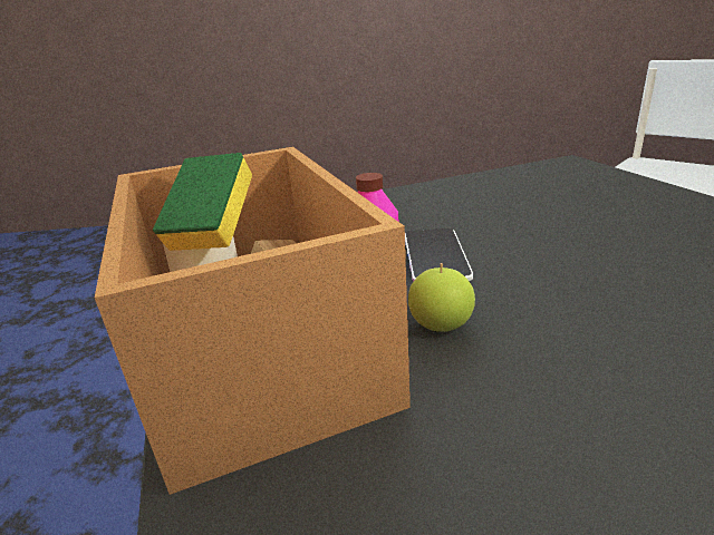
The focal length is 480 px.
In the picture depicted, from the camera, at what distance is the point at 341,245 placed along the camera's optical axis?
322 mm

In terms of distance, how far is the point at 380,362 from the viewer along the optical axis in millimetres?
378

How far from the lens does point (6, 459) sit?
55.44 inches

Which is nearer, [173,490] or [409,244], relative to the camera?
[173,490]

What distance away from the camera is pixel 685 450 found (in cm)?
35.2

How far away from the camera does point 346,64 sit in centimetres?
271.3

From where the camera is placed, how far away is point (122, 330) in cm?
28.8

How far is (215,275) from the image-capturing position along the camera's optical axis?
296mm

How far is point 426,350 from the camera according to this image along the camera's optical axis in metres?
0.48

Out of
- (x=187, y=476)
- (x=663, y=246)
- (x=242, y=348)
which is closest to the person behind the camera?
(x=242, y=348)

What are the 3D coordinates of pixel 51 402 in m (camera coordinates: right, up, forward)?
(-1.040, -0.462, 1.619)

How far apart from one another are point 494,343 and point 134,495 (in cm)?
119.4

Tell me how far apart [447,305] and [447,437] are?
134mm

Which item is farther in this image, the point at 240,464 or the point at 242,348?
the point at 240,464

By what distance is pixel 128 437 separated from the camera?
1.45 m

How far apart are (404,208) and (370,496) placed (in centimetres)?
57.8

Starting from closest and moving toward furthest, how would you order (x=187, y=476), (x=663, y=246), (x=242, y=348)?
(x=242, y=348), (x=187, y=476), (x=663, y=246)

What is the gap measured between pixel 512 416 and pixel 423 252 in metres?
0.31

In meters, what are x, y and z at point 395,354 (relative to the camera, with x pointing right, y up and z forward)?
(0.031, -0.070, 0.381)

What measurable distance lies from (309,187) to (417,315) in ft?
0.58

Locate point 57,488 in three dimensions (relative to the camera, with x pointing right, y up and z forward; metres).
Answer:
(-0.821, -0.607, 1.302)

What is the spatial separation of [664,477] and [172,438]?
34.6cm
